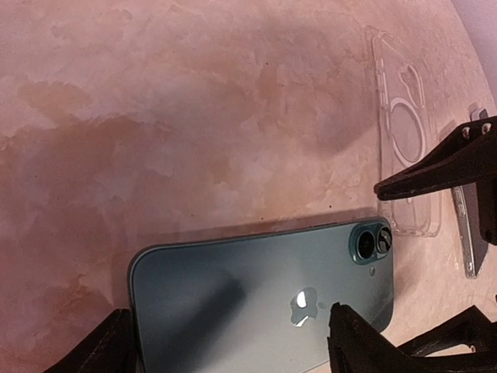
What's the straight-line gap from fingertip to the phone at (237, 307)?
=> 1.6 cm
